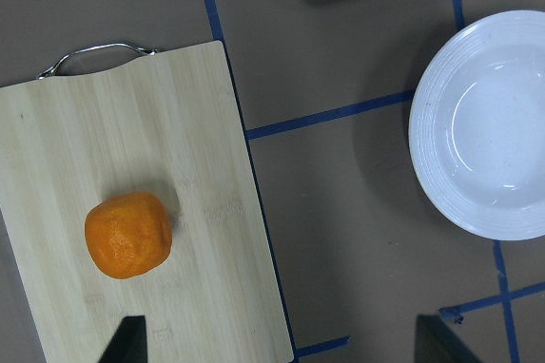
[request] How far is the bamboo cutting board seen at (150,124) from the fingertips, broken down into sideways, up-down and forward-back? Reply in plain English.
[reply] To get to the bamboo cutting board seen at (150,124): 10.3 cm to the left, 7.0 cm up and 27.2 cm forward.
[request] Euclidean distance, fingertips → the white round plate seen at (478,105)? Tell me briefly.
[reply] Estimated at 38.3 cm.
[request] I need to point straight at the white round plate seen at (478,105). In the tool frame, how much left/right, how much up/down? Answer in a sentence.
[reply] The alignment correction needed for the white round plate seen at (478,105) in the tool frame is 22.3 cm to the right and 8.9 cm up.
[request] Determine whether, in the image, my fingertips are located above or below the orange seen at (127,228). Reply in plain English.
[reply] The fingertips appear below the orange seen at (127,228) in the image.
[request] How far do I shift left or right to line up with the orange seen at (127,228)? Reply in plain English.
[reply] Roughly 10.9 cm to the left for the orange seen at (127,228).
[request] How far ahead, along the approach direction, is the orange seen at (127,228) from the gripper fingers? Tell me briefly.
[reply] Something like 20.3 cm.
